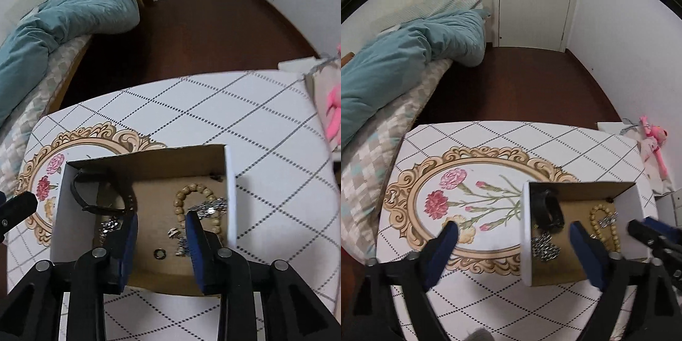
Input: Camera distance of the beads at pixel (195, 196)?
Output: 21.1 centimeters
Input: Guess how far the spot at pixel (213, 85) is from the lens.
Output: 25.9 centimeters
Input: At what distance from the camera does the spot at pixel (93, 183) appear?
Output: 24.2 centimeters
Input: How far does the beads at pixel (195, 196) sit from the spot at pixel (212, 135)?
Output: 7.9 centimeters
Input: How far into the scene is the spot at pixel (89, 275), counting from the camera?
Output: 6.2 centimeters
